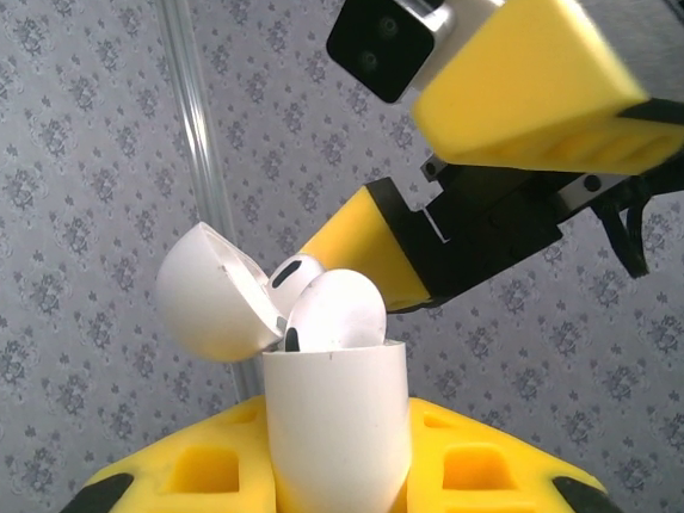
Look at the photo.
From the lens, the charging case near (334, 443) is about 6.2 cm away.
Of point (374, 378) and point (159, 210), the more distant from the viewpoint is point (159, 210).
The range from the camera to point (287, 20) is 74.3 cm.
